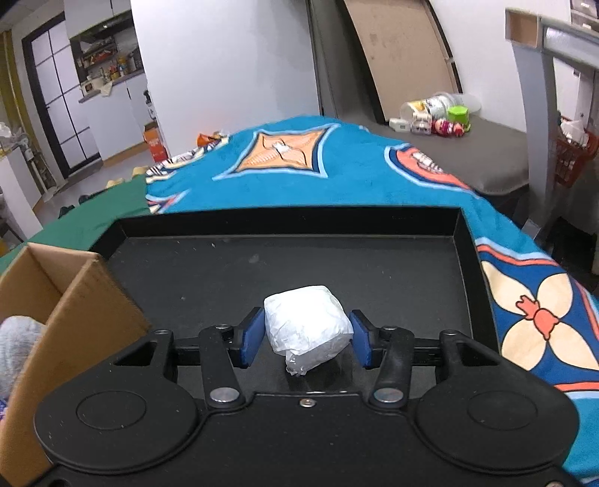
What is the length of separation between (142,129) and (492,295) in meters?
2.668

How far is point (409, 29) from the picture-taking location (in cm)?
55.0

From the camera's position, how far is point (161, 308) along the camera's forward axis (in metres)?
0.222

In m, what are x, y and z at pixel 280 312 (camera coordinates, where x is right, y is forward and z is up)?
(-0.012, 0.124, -0.029)

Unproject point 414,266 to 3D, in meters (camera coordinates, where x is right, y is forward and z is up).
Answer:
(0.086, 0.212, -0.016)

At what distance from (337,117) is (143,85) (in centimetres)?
215.7

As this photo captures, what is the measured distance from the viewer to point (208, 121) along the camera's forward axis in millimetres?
1254

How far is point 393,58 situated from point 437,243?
1.876ft

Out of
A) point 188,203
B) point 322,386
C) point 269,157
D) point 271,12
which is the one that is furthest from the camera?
point 271,12

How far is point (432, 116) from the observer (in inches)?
19.72

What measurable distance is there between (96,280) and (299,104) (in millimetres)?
1527

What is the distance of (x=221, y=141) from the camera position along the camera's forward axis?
1.710 ft

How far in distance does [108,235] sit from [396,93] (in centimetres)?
63.5

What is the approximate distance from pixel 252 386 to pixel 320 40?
0.674 m

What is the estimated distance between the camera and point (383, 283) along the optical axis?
0.207 m

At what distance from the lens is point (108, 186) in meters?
1.482

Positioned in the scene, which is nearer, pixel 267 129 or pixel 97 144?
pixel 267 129

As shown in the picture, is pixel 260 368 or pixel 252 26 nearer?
pixel 260 368

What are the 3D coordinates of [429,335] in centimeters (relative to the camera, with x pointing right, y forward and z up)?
(8.3, 16.9, -5.9)

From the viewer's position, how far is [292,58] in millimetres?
1235

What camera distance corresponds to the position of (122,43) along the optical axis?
167.9 cm

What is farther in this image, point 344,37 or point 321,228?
point 344,37

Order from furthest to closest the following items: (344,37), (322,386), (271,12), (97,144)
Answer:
(97,144) > (271,12) > (344,37) > (322,386)
